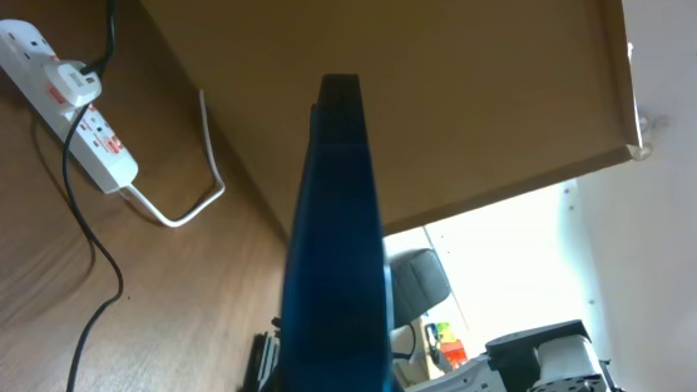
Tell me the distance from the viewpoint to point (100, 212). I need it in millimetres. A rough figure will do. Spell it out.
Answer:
four hundred seventy-five millimetres
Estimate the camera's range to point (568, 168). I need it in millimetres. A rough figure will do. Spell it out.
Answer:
eight hundred sixty-eight millimetres
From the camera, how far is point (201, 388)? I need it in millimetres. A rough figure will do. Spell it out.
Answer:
five hundred seventeen millimetres
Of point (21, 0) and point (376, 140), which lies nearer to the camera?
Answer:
point (21, 0)
